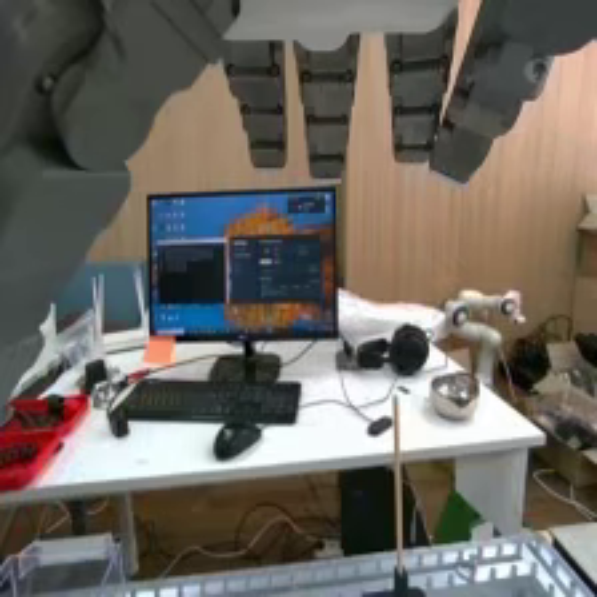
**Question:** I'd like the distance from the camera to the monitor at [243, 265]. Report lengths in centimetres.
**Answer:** 104.0cm

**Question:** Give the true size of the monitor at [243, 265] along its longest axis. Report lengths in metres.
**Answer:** 0.530m

